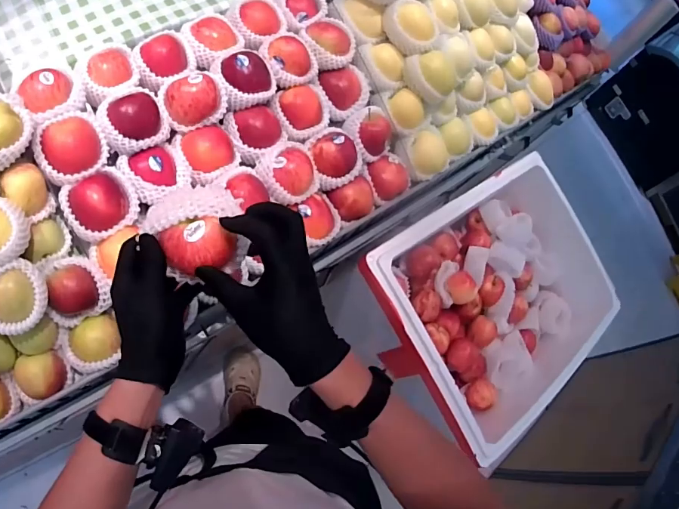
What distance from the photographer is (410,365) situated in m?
0.84

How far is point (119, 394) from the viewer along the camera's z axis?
357 millimetres

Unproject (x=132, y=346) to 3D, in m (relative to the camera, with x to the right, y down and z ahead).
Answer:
(-0.179, 0.082, 0.376)

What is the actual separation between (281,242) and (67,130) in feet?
1.05

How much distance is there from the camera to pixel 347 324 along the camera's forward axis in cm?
94.5

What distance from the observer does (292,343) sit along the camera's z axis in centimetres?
39.8

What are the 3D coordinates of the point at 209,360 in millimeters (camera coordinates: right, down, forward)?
(-402, 337, 1410)

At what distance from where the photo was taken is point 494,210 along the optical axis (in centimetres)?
112.5

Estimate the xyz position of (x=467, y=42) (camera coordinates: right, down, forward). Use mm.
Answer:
(255, -390, 794)

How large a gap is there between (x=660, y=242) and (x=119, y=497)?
3090 millimetres

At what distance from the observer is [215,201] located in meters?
0.40

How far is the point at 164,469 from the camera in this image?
37.4cm

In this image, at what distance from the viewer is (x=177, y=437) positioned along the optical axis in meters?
0.38

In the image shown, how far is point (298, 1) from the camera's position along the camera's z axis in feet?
2.26

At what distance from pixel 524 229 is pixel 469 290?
9.57 inches

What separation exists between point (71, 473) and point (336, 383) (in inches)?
9.91

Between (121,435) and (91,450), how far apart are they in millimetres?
33
